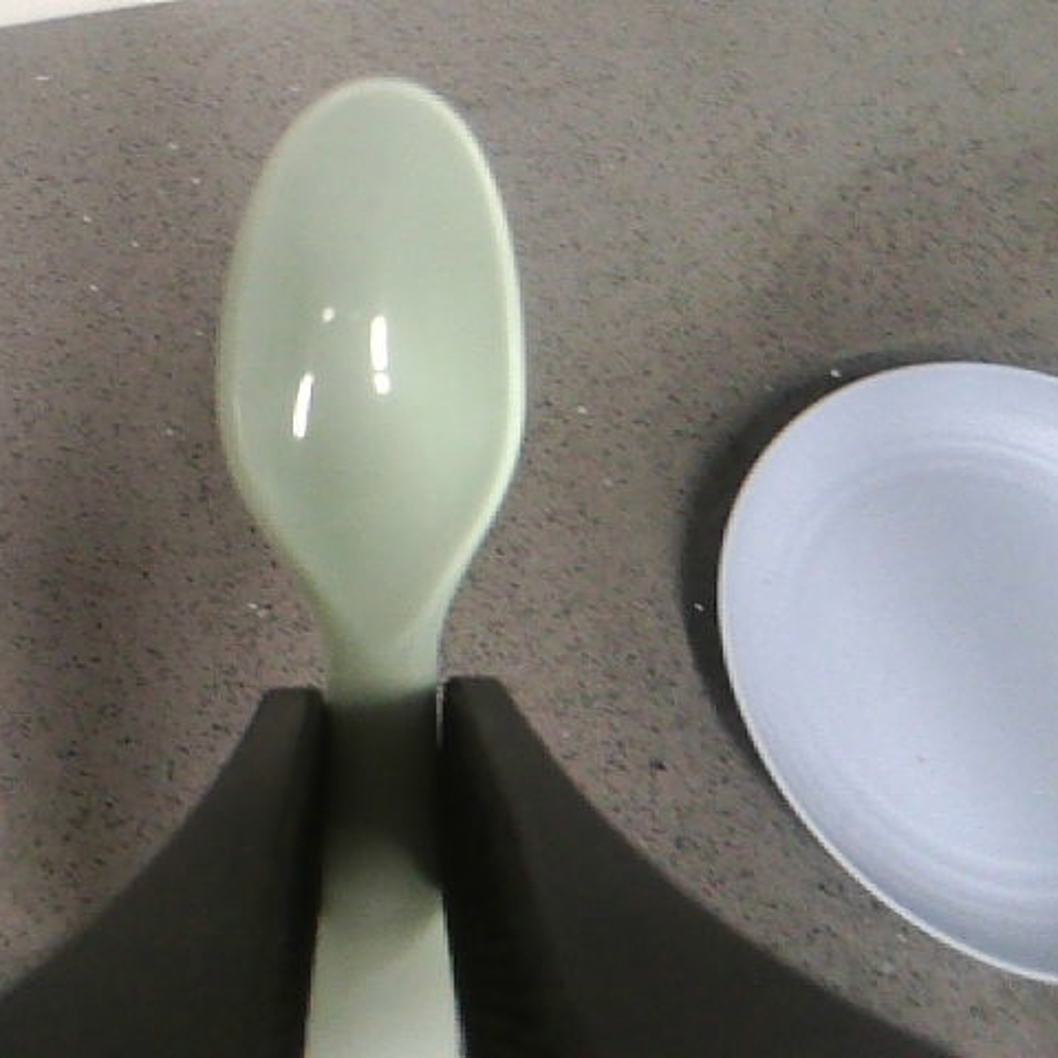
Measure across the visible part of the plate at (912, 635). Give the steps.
Real span ≈ 20.6 cm
Opposite edges: (912, 366), (912, 922)
Apparent span = 922 − 366 = 556 px
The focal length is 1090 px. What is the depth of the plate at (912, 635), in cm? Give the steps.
Depth = focal length × real span ÷ apparent span = 1090 × 20.6 ÷ 556 = 40.4 cm
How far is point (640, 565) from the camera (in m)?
0.426
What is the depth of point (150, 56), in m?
0.527
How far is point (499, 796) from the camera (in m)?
0.091
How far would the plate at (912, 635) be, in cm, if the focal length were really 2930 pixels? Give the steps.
Depth = focal length × real span ÷ apparent span = 2930 × 20.6 ÷ 556 = 108.6 cm
